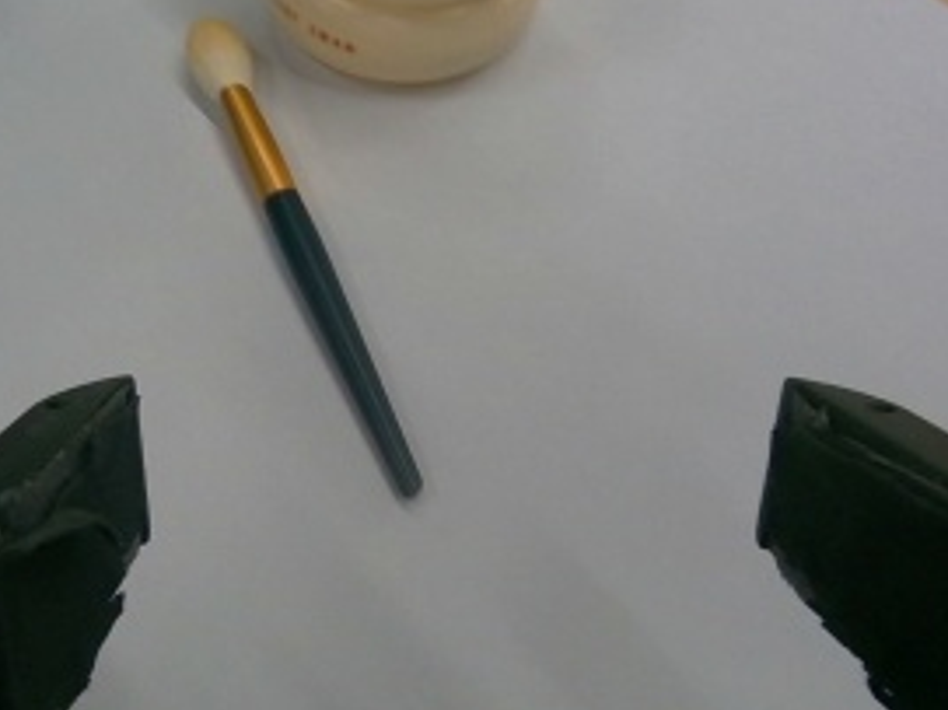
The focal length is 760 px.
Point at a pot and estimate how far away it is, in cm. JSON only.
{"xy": [400, 26], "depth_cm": 24.4}
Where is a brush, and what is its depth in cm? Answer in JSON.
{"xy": [309, 257], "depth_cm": 22.9}
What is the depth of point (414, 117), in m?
0.267
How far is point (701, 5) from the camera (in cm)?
29.9
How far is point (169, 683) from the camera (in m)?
0.185
